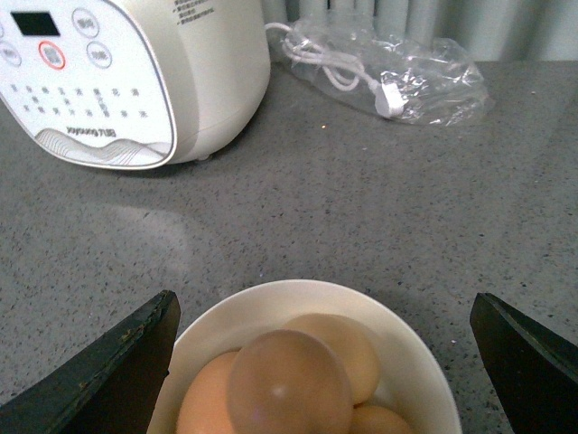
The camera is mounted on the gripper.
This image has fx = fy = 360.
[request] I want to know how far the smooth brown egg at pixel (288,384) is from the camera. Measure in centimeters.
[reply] 10.2
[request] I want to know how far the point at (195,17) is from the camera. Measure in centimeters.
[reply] 23.7
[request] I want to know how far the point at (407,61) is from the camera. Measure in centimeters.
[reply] 34.0
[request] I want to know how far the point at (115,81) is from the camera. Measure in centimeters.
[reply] 24.1
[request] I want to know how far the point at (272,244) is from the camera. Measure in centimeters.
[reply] 25.5
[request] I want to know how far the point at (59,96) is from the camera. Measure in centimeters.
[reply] 25.9
